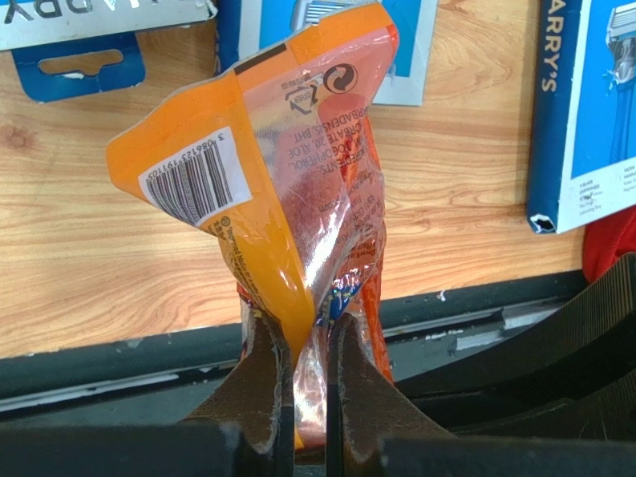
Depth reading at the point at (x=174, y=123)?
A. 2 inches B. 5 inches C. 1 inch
B
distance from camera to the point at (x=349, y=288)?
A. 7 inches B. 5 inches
B
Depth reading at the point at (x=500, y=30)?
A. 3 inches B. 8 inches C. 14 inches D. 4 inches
C
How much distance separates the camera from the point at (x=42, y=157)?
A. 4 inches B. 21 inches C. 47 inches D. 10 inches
D
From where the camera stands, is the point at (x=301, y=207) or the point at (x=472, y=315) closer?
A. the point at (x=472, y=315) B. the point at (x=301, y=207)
B
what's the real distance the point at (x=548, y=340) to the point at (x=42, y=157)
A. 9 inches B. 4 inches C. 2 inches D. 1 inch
A
